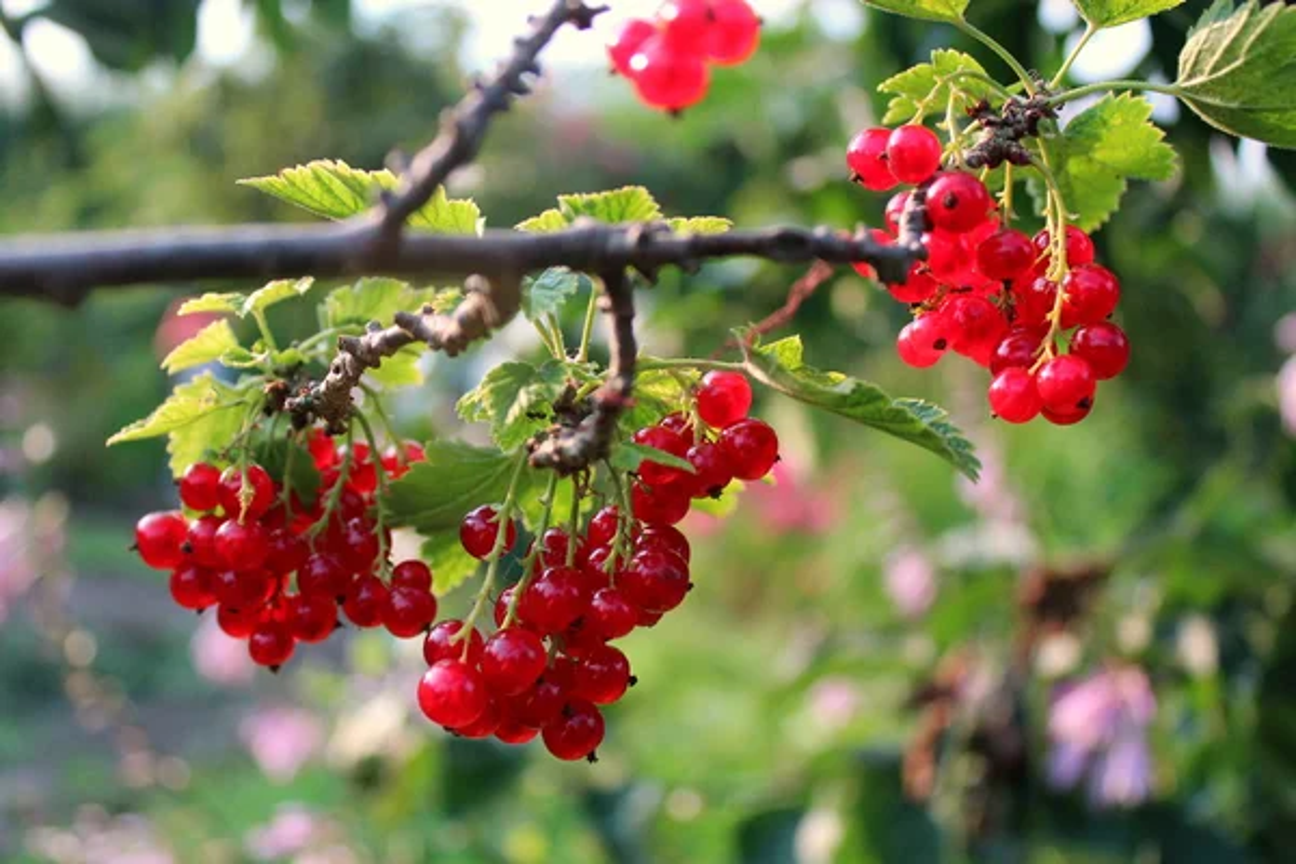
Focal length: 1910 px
The single red berry near <668, 76>: how wide in millimetres? Just the number. -> 9
What distance separates the currant bunch near <588, 588> from the green stem near <493, 554> in millimetres? Just the number. -> 14
Tell me how wide the green stem near <493, 554> is. (Unit: millimetres) Just the number. -> 2
